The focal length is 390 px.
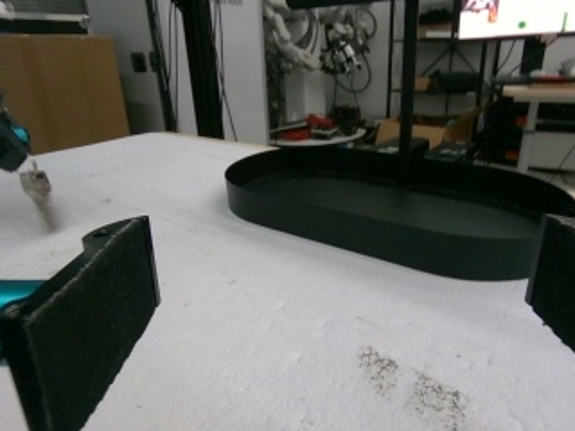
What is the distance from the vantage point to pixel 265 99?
2867 mm

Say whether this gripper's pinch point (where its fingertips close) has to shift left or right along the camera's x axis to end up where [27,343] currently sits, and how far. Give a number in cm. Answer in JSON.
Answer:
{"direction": "left", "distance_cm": 4.6}

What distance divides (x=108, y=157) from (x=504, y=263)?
54.0 centimetres

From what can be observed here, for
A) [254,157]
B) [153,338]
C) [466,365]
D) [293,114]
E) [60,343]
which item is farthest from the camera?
[293,114]

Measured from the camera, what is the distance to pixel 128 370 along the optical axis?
7.32 inches

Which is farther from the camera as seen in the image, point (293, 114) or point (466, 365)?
point (293, 114)

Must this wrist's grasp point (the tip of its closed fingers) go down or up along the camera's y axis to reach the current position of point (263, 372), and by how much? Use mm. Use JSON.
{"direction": "down", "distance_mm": 66}

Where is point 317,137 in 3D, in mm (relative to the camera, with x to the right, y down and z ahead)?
(237, -619, 3089)

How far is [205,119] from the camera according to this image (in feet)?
5.067

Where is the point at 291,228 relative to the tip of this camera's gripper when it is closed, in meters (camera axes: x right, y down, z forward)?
(-0.009, 0.004, 0.193)

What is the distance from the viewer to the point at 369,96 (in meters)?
3.512

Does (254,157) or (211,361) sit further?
(254,157)

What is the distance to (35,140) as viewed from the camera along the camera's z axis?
179.1 cm

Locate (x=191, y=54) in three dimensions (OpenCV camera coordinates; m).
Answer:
(-0.354, -0.595, 1.450)

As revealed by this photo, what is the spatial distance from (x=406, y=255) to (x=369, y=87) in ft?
11.503

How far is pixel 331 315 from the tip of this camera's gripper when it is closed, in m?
0.114

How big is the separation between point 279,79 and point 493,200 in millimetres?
3071

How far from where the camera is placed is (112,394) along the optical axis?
0.173 metres

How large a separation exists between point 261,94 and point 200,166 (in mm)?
2469

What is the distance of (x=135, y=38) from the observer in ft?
7.101

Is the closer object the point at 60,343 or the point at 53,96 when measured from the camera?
the point at 60,343

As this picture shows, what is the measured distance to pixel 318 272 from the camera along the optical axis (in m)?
0.256

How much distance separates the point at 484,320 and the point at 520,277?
51 millimetres

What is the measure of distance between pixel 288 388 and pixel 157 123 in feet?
7.878

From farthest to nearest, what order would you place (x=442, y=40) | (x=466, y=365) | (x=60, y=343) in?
(x=442, y=40) → (x=466, y=365) → (x=60, y=343)

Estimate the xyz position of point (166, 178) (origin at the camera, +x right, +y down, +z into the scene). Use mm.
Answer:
(-143, -44, 466)

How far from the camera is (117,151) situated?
611mm
